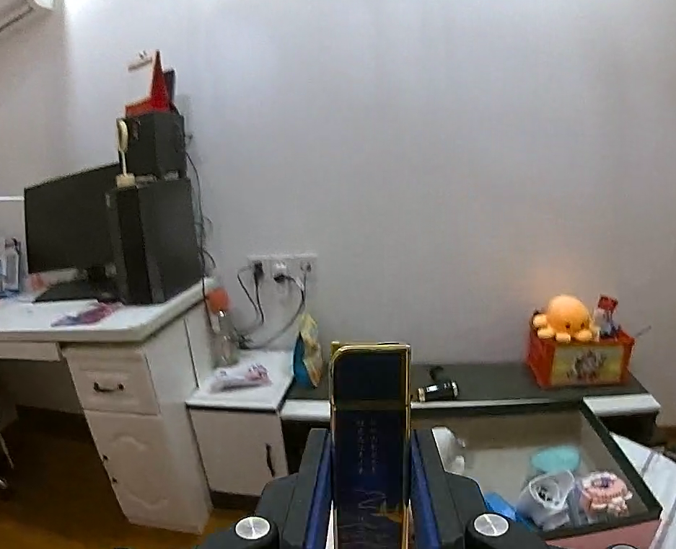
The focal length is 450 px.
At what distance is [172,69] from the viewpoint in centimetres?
131.8

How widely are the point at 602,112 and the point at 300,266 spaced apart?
117.4 cm

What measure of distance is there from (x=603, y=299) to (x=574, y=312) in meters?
0.252

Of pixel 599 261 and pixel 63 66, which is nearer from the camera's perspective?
pixel 599 261

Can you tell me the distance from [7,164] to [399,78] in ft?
5.856

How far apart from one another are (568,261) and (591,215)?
0.597 feet

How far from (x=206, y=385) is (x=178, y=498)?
1.230ft

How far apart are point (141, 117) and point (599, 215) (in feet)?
4.929

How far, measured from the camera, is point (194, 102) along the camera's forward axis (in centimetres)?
144.5

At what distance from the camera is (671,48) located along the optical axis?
112.9 cm

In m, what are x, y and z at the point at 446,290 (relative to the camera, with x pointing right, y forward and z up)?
(0.363, 1.456, -0.051)

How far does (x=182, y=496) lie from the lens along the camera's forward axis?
3.840 feet

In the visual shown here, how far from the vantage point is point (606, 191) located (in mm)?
1298

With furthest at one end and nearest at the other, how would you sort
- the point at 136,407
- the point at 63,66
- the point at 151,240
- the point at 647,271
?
the point at 63,66 → the point at 647,271 → the point at 151,240 → the point at 136,407

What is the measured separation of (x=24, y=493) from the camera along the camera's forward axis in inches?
52.66

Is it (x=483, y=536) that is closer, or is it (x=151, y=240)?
(x=483, y=536)

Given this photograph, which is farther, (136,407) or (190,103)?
(190,103)

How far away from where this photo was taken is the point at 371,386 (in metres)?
0.105

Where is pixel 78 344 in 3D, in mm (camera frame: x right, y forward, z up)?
(-736, 1091, -174)

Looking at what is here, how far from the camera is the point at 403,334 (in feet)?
4.949

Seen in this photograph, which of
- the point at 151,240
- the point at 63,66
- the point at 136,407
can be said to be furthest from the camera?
the point at 63,66

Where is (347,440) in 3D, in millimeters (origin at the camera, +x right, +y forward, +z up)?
(2, 104, -41)

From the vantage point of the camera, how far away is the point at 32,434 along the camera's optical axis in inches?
70.34
